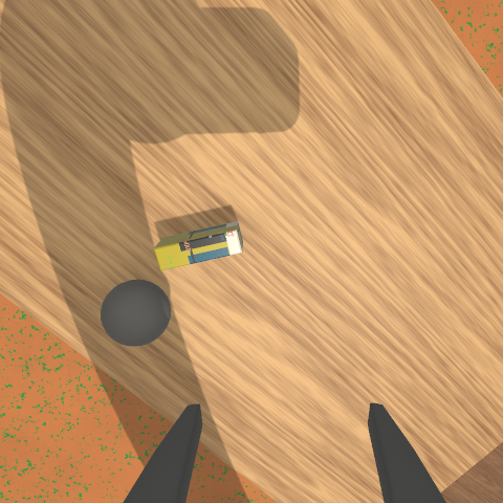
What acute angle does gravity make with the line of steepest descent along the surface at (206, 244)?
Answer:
90°.
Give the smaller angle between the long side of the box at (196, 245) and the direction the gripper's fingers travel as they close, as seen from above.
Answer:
12°.
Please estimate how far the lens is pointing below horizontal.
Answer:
75°.
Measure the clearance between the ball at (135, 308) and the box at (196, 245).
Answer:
14 mm.
